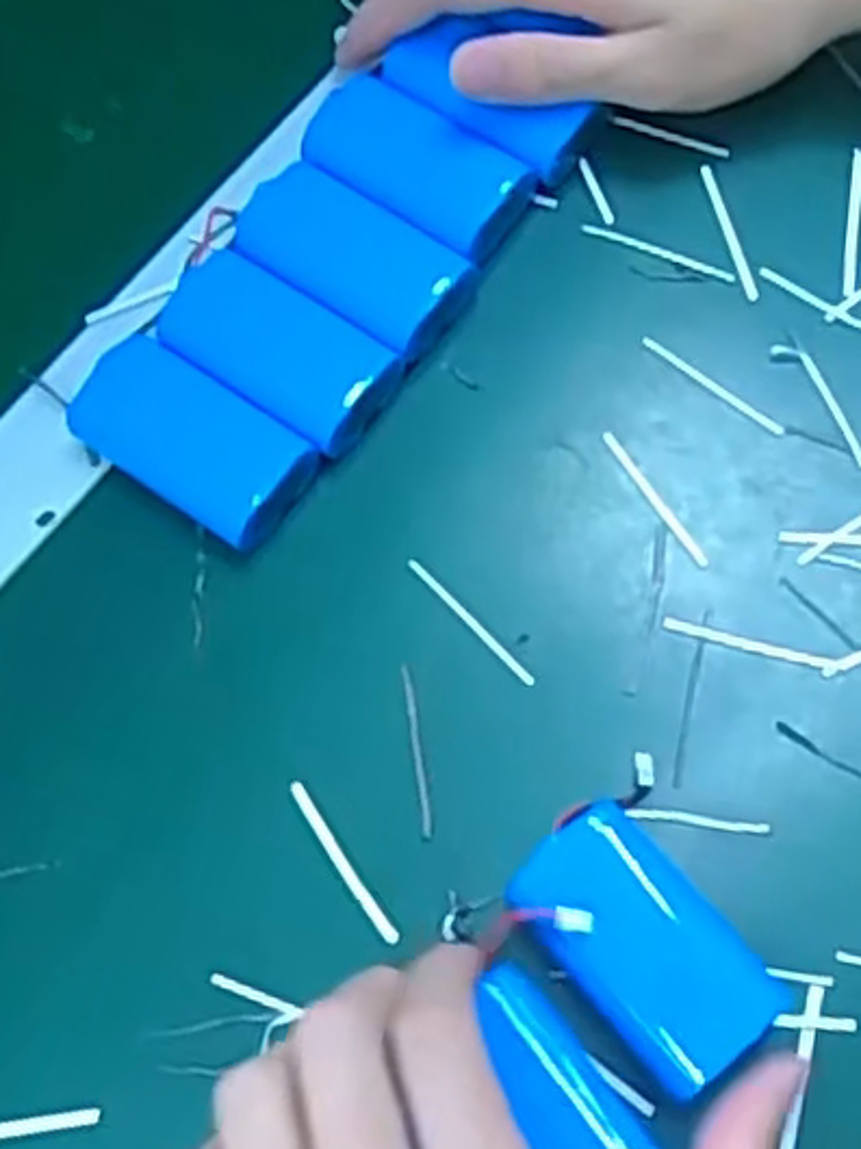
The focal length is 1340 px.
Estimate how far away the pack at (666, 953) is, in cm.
32.7
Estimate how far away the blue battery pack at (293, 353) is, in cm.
39.8
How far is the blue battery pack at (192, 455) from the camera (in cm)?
38.8
